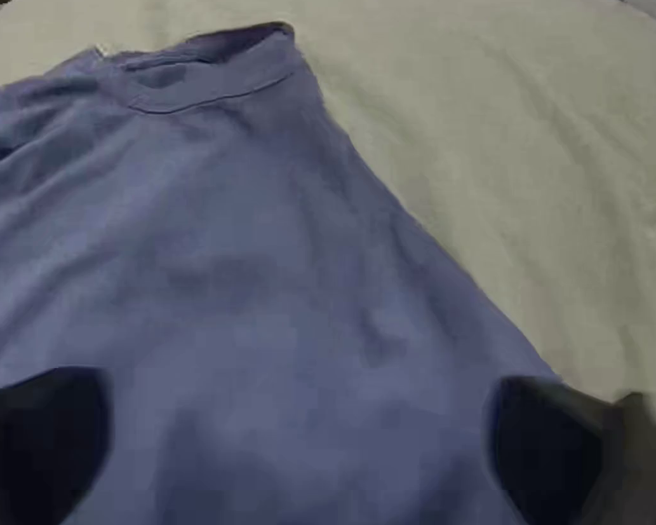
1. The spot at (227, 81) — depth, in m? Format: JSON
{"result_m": 0.181}
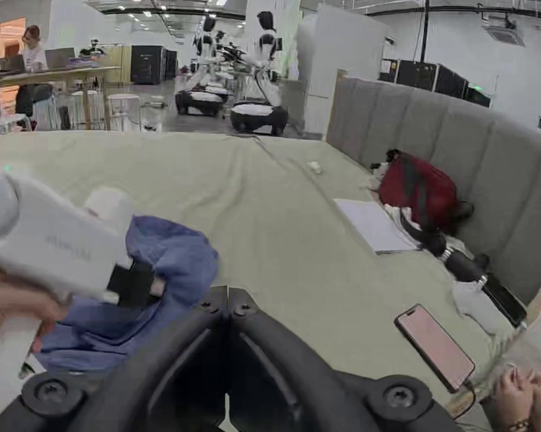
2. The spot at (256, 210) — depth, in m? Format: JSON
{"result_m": 0.572}
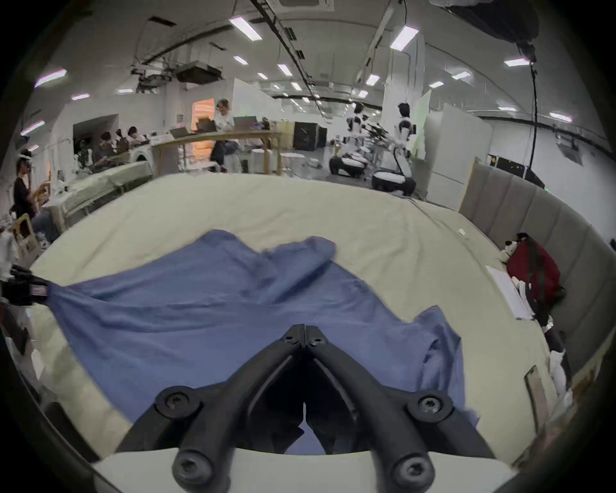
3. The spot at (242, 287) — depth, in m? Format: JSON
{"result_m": 0.264}
